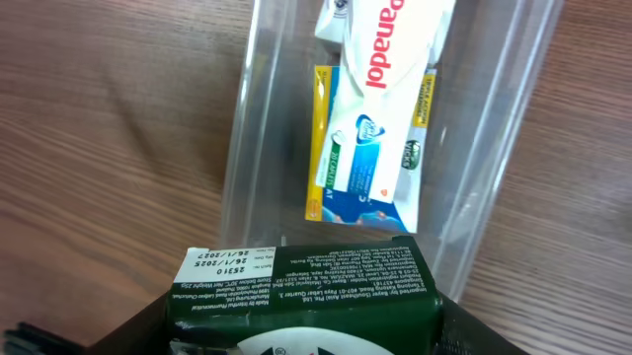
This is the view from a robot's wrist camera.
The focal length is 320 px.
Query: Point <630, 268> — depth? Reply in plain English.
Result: Measured from the camera, point <630, 268> is 23.1 cm away.
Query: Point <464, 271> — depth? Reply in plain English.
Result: Measured from the camera, point <464, 271> is 25.6 cm away.
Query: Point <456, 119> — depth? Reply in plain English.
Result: Measured from the camera, point <456, 119> is 23.9 cm away.
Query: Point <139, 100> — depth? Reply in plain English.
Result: Measured from the camera, point <139, 100> is 29.0 cm away.
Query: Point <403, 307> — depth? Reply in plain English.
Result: Measured from the camera, point <403, 307> is 6.9 cm away.
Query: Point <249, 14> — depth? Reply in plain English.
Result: Measured from the camera, point <249, 14> is 25.7 cm away.
